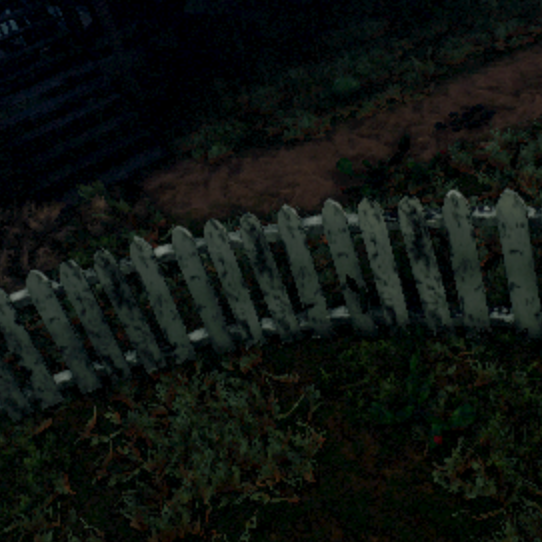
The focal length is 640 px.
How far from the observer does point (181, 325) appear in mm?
4480

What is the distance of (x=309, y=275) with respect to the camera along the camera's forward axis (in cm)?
416

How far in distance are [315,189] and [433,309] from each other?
2270mm

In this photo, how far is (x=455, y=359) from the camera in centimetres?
398

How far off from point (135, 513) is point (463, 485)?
1.72 metres

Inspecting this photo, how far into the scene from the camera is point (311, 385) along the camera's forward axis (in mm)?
4188

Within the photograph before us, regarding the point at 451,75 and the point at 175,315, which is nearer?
the point at 175,315

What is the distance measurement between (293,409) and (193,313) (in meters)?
1.26

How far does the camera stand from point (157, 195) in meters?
6.66

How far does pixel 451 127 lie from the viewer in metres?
6.30

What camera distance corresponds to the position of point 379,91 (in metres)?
7.43

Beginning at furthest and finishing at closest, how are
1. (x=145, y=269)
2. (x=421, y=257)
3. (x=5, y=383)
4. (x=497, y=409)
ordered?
(x=5, y=383), (x=145, y=269), (x=421, y=257), (x=497, y=409)

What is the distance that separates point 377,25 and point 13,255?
6.36 meters

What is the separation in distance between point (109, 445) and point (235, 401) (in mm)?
888

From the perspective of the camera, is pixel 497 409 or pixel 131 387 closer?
pixel 497 409

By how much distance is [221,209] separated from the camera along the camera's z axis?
6.19 metres

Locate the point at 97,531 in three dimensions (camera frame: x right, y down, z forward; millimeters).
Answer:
(-950, 1355, 3796)

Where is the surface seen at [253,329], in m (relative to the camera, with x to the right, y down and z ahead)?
(-0.13, 0.36, 4.49)

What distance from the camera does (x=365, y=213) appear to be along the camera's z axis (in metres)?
3.76

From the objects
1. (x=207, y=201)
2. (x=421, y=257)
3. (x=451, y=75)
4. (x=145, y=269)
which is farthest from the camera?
(x=451, y=75)

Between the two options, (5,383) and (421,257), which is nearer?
(421,257)

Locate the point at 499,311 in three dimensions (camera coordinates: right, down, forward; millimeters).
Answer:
(1358, 203, 4038)

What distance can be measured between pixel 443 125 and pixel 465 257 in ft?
9.61
